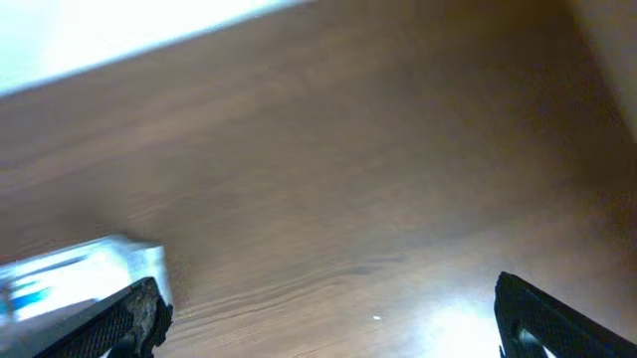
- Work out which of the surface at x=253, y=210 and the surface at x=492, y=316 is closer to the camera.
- the surface at x=492, y=316
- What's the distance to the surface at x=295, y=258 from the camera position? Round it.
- 44 centimeters
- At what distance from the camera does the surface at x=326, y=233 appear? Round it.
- 45 centimeters
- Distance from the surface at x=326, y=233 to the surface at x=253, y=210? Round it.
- 11 centimeters
